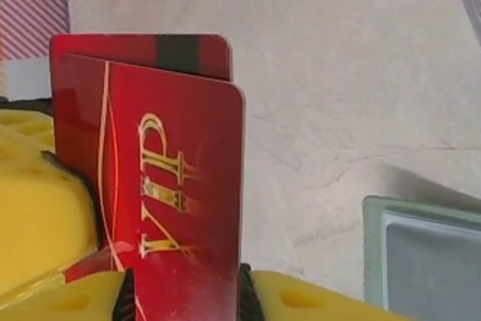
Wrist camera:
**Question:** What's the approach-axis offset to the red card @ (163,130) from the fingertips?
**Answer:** About 0.9 in, forward only.

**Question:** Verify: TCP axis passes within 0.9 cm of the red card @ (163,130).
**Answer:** No

